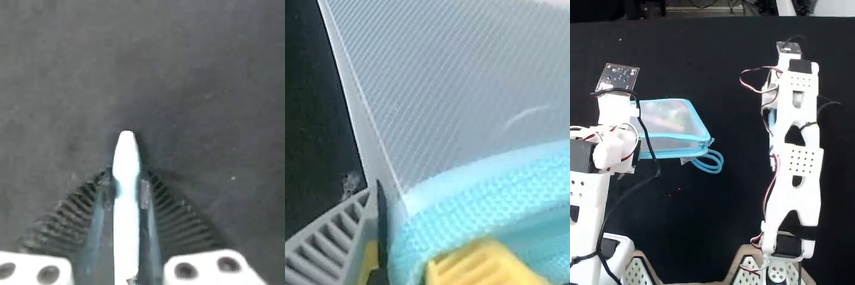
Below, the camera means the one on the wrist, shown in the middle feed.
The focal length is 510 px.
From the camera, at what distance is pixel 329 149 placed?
262mm

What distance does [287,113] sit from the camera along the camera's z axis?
262 mm

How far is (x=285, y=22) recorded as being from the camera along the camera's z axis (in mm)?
259

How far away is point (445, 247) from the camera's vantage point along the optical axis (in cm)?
10.8

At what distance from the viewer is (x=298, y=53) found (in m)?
0.260

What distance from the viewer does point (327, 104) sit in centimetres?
26.1

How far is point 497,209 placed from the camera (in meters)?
0.113

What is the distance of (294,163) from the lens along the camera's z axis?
26.2 cm

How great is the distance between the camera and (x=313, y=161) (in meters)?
0.262
